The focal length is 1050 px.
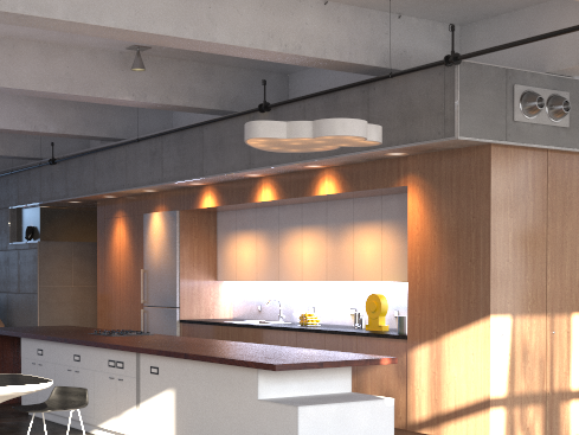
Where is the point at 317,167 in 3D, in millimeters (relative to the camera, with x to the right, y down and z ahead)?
(292, -506, 10859)

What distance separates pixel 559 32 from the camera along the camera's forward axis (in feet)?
24.8

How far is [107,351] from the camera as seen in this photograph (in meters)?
10.2

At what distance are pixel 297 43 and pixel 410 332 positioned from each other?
2.81m

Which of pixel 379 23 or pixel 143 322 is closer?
pixel 379 23

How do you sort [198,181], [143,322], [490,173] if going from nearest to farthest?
[490,173]
[198,181]
[143,322]

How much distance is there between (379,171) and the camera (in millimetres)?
10142

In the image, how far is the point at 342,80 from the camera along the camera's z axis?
1160 centimetres

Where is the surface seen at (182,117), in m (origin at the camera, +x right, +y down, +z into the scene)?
(-1.47, -1.36, 14.62)

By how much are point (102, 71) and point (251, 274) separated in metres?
3.25

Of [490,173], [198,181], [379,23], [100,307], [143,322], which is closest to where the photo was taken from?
[490,173]

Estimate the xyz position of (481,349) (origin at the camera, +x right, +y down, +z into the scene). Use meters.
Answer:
(1.64, 1.12, 8.88)

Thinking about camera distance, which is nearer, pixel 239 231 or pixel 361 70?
pixel 361 70

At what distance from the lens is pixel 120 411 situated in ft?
32.4

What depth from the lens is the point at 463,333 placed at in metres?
9.07

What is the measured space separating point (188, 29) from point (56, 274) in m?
8.72

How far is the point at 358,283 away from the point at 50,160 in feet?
19.7

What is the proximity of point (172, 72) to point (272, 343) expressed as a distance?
3159mm

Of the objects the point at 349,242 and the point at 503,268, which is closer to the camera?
the point at 503,268

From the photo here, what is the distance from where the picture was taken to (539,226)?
919cm

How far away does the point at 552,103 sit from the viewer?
29.9ft

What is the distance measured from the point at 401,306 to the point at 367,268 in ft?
1.78

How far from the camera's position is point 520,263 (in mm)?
9039
